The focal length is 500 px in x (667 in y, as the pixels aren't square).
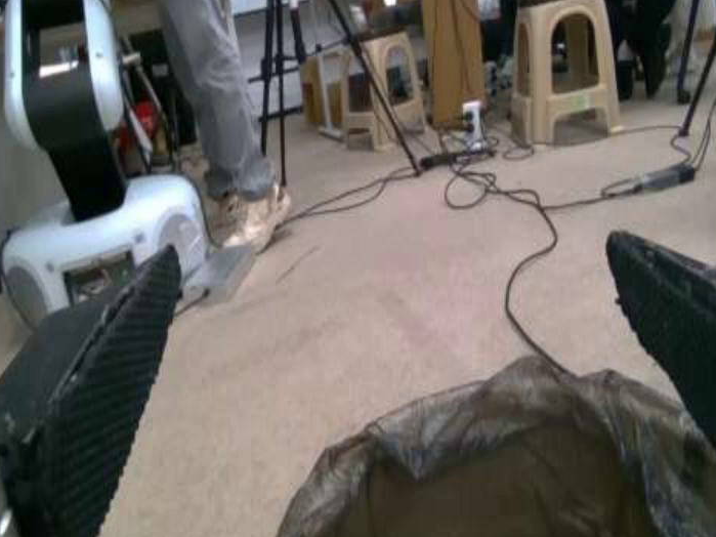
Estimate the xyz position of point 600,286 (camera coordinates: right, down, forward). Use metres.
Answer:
(0.516, 0.028, 1.070)

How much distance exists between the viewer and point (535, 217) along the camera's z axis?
1.428 m

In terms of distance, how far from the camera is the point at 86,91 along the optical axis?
124.1 cm

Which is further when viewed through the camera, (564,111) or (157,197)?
(564,111)

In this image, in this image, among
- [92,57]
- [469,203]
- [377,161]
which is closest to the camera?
[92,57]

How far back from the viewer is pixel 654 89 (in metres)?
2.343

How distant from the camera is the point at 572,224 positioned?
134.3cm

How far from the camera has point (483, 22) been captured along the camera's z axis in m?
2.611

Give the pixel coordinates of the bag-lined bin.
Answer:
[514,474]

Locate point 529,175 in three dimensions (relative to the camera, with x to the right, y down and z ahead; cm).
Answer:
(59.1, -24.0, 172.3)

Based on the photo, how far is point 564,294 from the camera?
107.6 centimetres

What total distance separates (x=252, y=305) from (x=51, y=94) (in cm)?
64.8

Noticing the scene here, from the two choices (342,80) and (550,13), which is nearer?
(550,13)

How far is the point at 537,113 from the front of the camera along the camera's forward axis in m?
2.057

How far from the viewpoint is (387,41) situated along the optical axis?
98.34 inches

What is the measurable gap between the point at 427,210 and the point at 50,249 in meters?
1.102

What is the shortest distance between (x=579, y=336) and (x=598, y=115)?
136.2 centimetres

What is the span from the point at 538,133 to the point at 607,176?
20.51 inches
